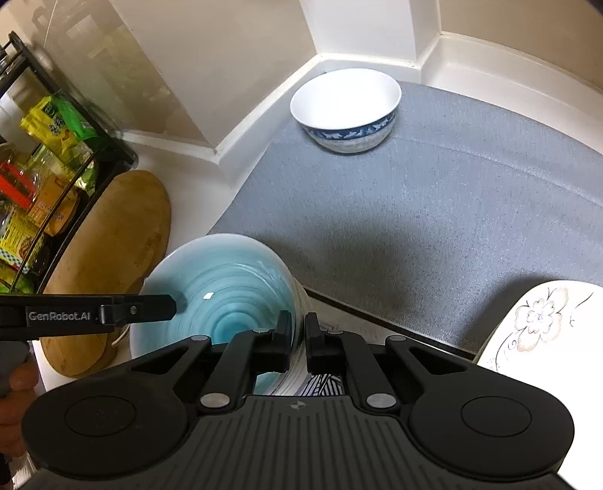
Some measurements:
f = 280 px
**Question:** Give me the range from the camera to the blue-patterned white porcelain bowl at <345, 109>.
**Answer:** 12.0 inches

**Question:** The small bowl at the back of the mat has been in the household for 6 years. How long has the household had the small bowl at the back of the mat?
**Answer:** The household has had it for 6 years.

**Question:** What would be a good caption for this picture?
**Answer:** Robotic gripper reaching for kitchen dishes

**Question:** How far is the glossy turquoise swirl-glazed ceramic plate at <226, 294> from where the picture was taken?
**Answer:** 7.1 inches

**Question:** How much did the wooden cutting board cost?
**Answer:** Can't tell from the photo

**Question:** I want to know how far the grey mat at <433, 207> is from the blue-patterned white porcelain bowl at <345, 109>.
**Answer:** 6.3 inches

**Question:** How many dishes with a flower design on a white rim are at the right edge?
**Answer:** One

**Question:** camera to point <407, 325> distance pls
**Answer:** 8.0 inches

